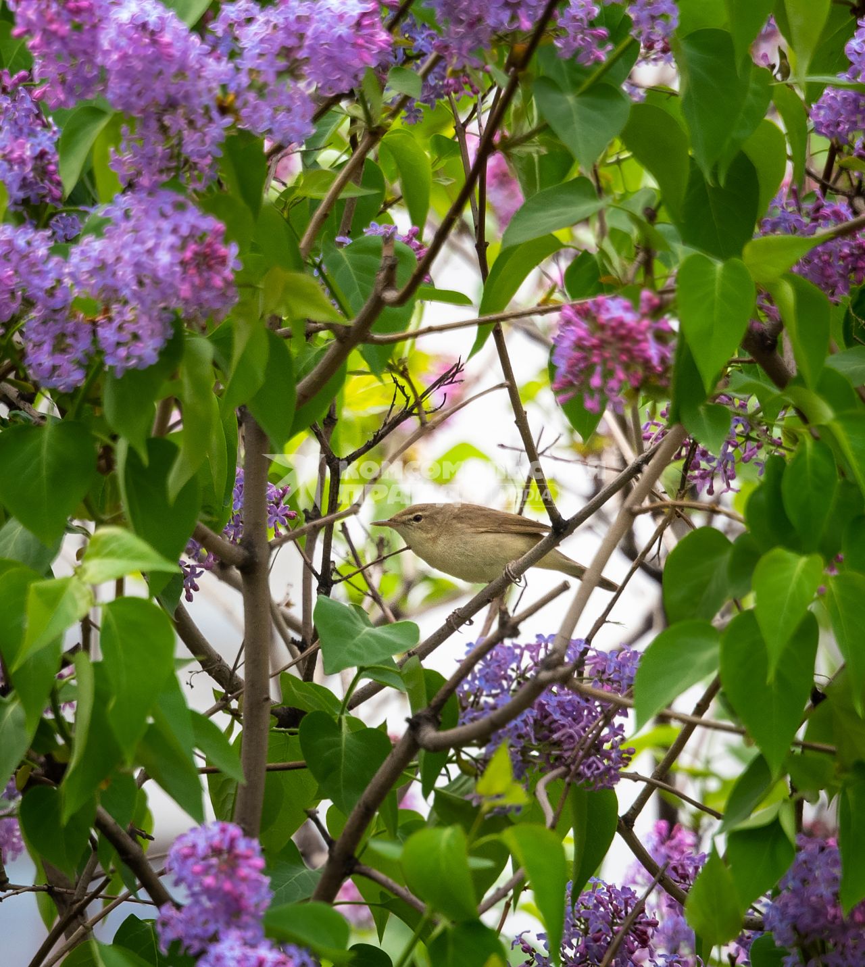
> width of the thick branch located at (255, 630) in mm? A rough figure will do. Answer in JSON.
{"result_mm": 12}
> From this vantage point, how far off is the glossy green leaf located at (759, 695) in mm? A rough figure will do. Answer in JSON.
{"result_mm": 715}
